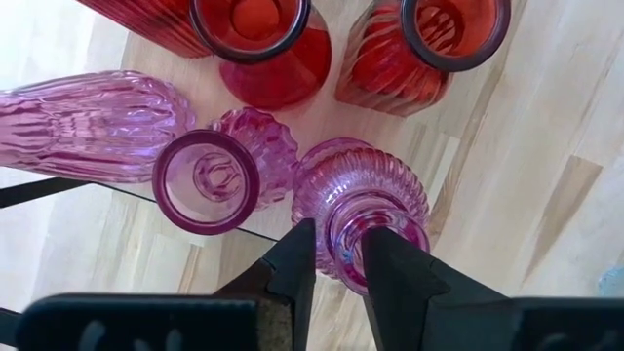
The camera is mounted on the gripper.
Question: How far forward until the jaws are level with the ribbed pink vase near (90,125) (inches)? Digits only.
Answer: 1.7

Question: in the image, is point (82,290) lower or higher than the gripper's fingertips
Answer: lower

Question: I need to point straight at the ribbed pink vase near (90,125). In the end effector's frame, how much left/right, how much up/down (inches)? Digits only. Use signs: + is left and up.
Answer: [+4.4, +1.2]

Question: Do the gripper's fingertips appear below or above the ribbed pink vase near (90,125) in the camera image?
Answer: below

